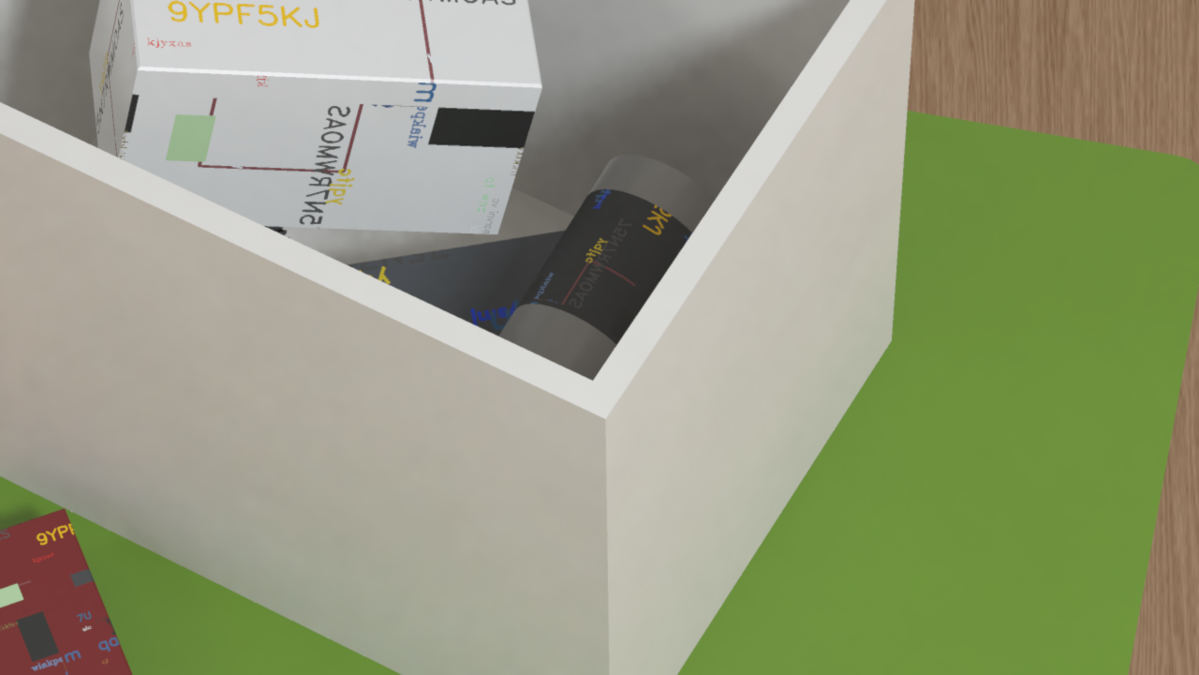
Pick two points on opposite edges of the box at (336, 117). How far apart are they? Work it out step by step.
Physical size ≈ 14.5 cm
Endpoints: (96, 117), (533, 117)
Apparent size = 533 - 96 = 437 px
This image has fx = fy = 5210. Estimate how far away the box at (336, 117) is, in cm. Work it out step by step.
Distance = focal length · physical size / apparent size = 5210 · 14.5 / 437 = 172.9 cm
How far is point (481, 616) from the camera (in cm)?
169.1
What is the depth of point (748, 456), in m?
1.718
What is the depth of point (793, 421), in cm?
175.3
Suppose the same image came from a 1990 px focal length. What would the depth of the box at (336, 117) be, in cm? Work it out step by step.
Distance = focal length · physical size / apparent size = 1990 · 14.5 / 437 = 66.0 cm
